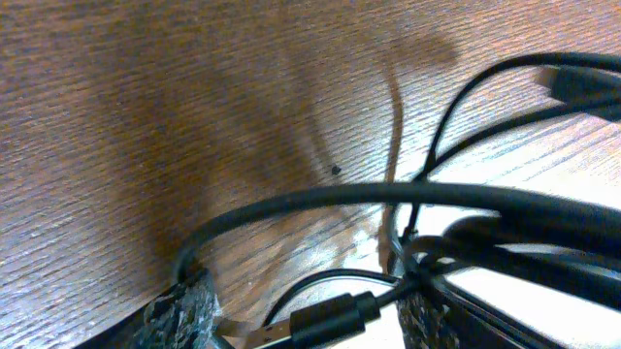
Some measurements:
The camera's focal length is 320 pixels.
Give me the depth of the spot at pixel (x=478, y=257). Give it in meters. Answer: It's about 0.067 m away.
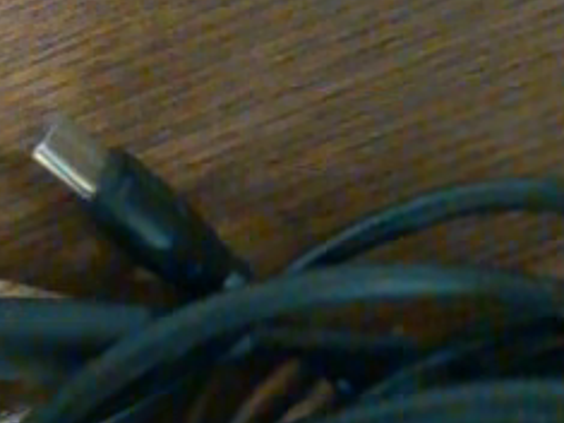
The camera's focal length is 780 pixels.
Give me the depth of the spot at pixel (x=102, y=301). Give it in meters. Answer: It's about 0.092 m away.
